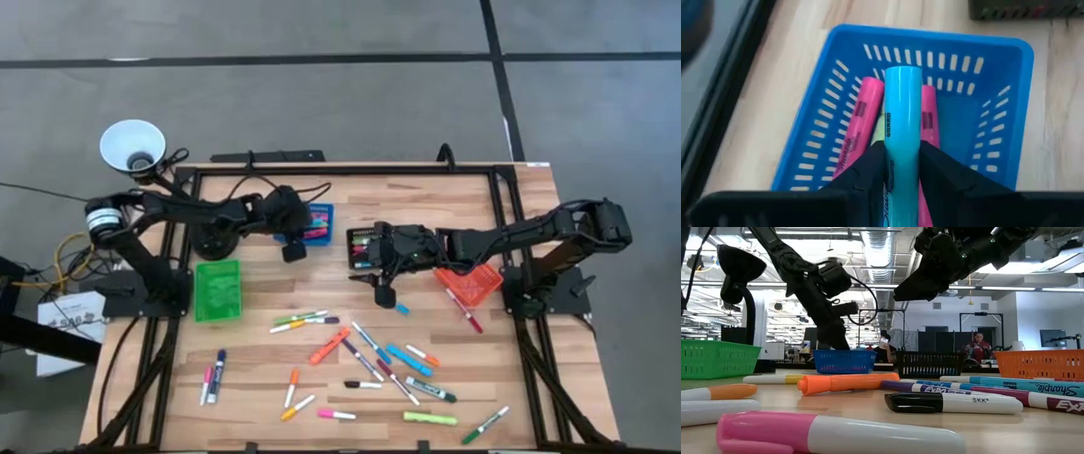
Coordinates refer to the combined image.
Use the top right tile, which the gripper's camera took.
Range to the cyan marker near (901, 126) in cm?
9.0 cm

what is distance of the blue bin near (995, 82) to the camera
Use cm.
11.9 cm

Please tell me the depth of point (1025, 90) as seen from the camera. Use cm.
9.2 cm

What depth would a depth sensor at the camera report for point (1002, 188) in cm?
6.1 cm

